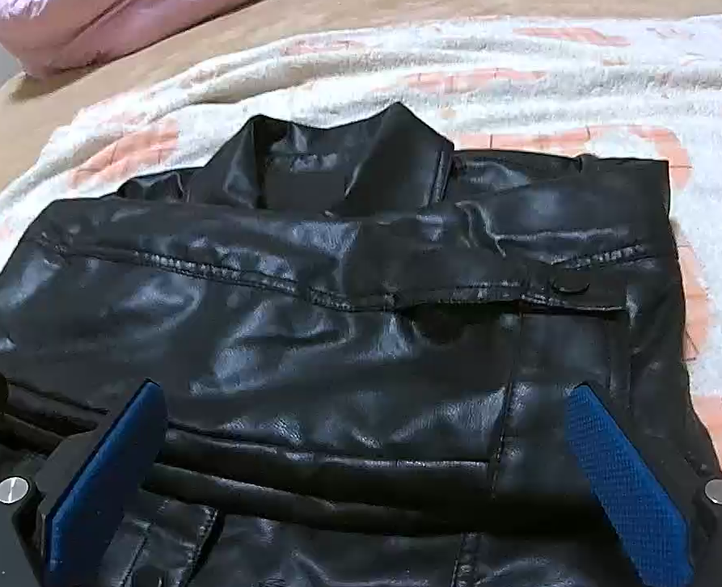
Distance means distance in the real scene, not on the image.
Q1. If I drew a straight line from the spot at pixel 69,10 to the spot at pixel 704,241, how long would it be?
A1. 107.3 cm or so.

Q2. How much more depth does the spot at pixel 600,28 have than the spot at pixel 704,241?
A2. 23.5 cm.

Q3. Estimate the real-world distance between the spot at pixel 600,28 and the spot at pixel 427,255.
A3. Best guess: 46.0 cm.

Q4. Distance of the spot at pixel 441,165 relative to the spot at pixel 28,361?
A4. I'd say 28.3 cm.

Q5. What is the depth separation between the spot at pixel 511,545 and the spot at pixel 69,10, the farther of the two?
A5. 58.2 cm.

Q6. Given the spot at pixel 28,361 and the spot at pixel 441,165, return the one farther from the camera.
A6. The spot at pixel 441,165.

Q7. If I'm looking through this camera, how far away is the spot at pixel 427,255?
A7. The spot at pixel 427,255 sits about 23.2 cm away.

